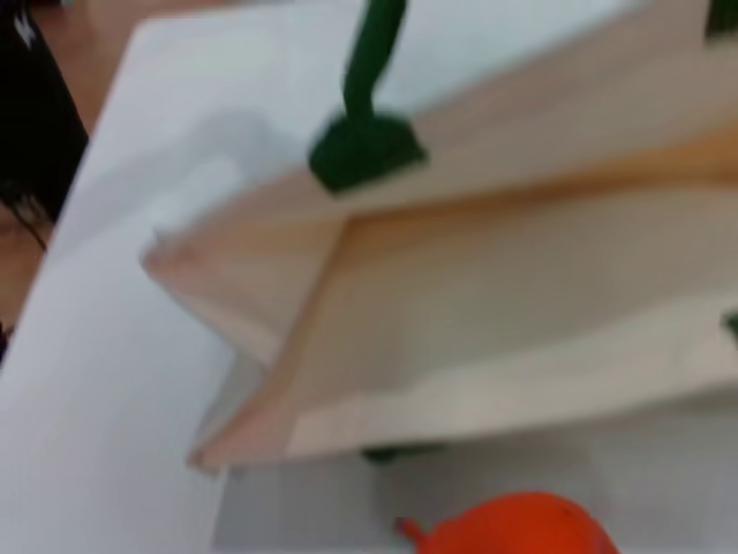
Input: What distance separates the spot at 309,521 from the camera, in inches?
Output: 11.5 inches.
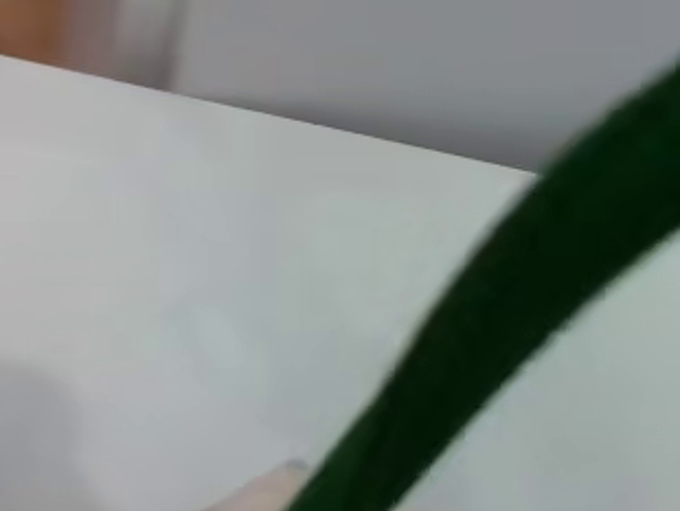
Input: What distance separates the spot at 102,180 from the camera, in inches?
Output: 23.9 inches.
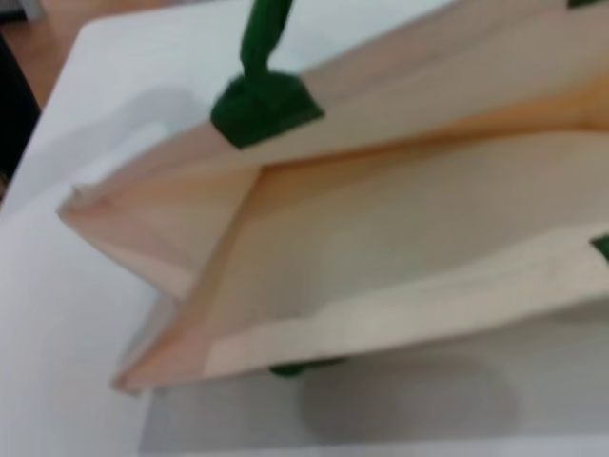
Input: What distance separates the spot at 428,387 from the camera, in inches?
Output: 11.0 inches.
